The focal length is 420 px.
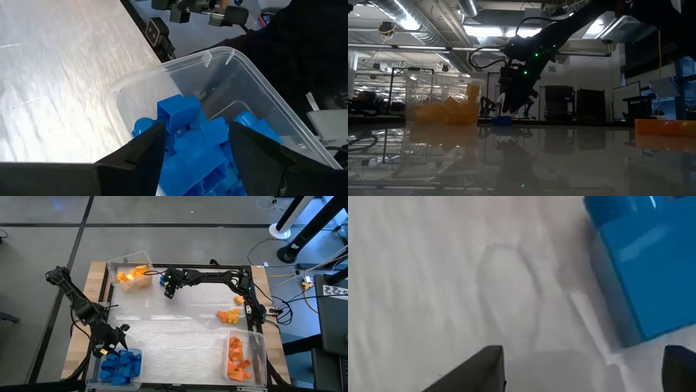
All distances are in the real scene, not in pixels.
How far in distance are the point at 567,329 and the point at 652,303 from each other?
0.130 ft

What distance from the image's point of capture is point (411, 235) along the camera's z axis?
0.168m

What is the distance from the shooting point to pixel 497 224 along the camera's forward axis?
0.167 m

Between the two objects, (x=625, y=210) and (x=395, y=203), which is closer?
(x=625, y=210)

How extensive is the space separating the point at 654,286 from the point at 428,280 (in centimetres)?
8.5

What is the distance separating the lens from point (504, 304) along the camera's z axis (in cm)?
15.9

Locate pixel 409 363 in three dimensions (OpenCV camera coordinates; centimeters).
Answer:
(-4.2, 2.6, 15.6)

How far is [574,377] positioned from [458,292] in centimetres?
5.4

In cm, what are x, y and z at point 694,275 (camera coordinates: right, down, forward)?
(5.3, -0.6, 12.6)

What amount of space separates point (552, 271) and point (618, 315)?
3.2 centimetres

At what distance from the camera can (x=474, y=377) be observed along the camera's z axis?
84mm

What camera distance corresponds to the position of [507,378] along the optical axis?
15.3cm

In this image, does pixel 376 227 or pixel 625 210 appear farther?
pixel 376 227

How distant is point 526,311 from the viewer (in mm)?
158

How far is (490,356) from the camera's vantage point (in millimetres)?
96

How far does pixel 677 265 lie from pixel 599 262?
0.087ft

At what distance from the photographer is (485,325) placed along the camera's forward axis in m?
0.158

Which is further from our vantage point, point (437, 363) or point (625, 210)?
point (437, 363)

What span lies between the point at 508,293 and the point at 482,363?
0.070 m

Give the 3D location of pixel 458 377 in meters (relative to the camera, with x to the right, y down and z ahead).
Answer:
(-0.013, 0.017, 0.084)

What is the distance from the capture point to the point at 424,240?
16.7cm
